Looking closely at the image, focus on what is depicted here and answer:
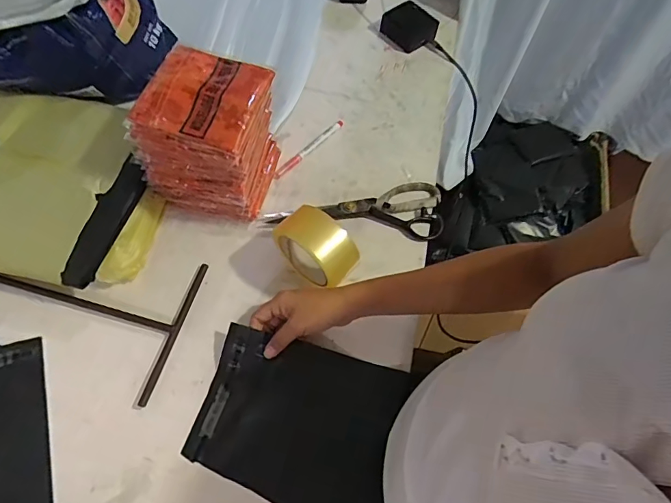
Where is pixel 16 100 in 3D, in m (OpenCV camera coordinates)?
(-0.422, -0.201, 0.605)

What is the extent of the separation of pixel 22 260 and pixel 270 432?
349 millimetres

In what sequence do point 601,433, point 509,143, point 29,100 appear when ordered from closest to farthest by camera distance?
point 601,433 < point 29,100 < point 509,143

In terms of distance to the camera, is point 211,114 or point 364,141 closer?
point 211,114

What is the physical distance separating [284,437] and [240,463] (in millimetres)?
53

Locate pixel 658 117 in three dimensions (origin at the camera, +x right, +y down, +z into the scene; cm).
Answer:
(76.3, -31.8, 108.0)

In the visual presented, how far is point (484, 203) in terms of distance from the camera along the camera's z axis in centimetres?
107.0

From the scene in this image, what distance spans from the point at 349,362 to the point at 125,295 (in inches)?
11.41

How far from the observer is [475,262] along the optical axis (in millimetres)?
468

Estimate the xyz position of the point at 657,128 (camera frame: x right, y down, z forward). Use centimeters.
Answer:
(77.4, -29.7, 109.8)

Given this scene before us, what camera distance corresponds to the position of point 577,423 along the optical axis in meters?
0.233

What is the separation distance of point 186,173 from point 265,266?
0.155m

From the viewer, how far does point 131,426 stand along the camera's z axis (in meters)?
0.506

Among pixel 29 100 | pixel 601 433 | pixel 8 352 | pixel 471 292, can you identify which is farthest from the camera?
pixel 29 100

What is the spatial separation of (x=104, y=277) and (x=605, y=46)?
0.998 m

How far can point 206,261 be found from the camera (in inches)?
23.64

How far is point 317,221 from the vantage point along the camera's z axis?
53.2 cm

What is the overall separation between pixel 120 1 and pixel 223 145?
30.2cm

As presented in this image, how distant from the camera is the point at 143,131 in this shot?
0.497m

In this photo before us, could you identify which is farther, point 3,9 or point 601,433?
point 3,9

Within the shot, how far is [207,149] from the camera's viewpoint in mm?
495

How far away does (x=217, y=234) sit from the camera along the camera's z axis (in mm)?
621

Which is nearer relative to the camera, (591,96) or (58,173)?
(58,173)
